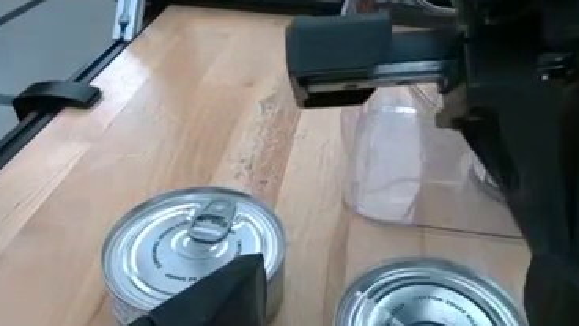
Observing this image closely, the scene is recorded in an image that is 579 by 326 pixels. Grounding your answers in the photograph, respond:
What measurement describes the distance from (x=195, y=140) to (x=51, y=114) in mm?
137

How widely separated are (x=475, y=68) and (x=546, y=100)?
0.023 m

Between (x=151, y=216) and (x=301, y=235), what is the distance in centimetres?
9.4

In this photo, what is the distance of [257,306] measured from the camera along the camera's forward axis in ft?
0.317

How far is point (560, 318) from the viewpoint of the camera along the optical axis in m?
0.084

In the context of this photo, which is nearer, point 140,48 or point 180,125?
point 180,125

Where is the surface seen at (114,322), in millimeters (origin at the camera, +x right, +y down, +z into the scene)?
(-88, 81, 265)

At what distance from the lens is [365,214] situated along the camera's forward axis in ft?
1.101

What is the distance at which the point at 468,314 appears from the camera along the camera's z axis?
21.9 cm

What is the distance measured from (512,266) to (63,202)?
0.961 feet

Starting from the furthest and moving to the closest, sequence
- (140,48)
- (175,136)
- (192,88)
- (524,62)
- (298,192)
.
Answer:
(140,48) → (192,88) → (175,136) → (298,192) → (524,62)

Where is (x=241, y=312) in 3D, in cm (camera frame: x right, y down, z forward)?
(-0.8, 2.6, 8.8)

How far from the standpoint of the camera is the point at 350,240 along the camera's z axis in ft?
1.042

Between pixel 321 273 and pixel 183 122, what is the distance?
0.682ft

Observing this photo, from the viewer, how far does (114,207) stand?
0.349 m

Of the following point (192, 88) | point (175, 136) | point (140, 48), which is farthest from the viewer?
point (140, 48)

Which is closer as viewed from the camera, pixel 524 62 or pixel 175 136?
pixel 524 62

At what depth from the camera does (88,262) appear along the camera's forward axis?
306mm

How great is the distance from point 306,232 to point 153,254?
0.105 m

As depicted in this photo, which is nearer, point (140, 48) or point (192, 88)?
point (192, 88)

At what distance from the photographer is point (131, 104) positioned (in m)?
0.472

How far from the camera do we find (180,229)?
26.3cm

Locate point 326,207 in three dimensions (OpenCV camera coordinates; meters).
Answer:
(0.026, 0.030, 0.345)
